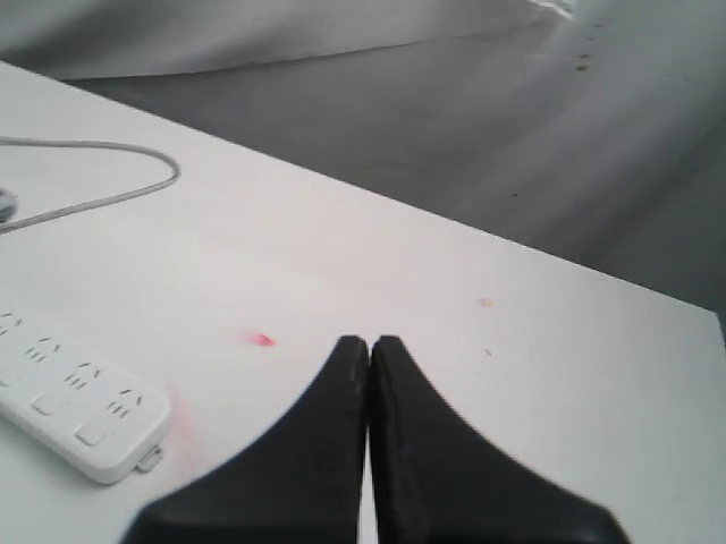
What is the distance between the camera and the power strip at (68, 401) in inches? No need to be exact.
16 inches from the camera.
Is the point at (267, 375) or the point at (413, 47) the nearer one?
The point at (267, 375) is the nearer one.
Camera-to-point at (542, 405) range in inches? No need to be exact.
Estimated at 21 inches.
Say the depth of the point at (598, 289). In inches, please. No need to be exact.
It's 27 inches away.
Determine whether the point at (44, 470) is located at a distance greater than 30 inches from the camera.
No.
